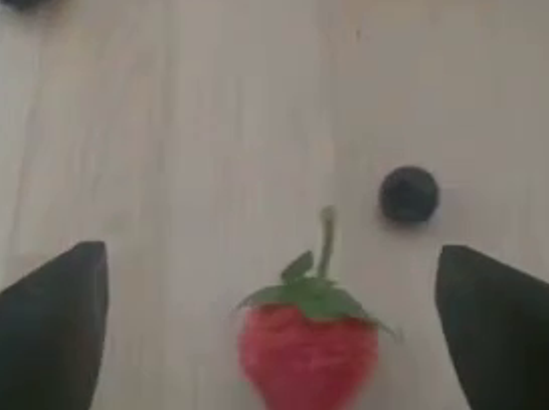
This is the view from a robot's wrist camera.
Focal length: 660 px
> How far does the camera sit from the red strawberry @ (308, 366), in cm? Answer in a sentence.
Looking through the camera, the red strawberry @ (308, 366) is about 13.4 centimetres away.
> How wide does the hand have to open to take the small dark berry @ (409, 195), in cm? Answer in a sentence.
The small dark berry @ (409, 195) has a width of 1.5 centimetres.
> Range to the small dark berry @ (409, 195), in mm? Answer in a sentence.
The small dark berry @ (409, 195) appears at a camera distance of 165 millimetres.
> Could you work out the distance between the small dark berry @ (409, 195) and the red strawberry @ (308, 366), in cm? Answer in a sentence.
The vector from the small dark berry @ (409, 195) to the red strawberry @ (308, 366) has a length of 5.5 centimetres.
